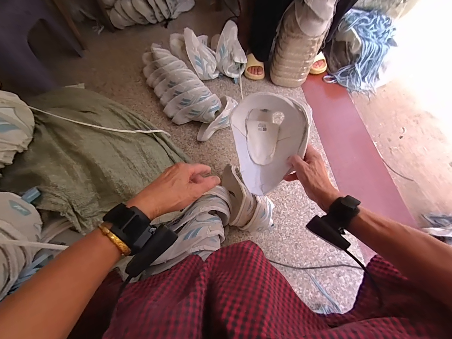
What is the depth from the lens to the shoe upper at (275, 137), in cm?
43.5
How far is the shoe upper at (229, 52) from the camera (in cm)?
94.3
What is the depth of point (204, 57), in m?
0.883
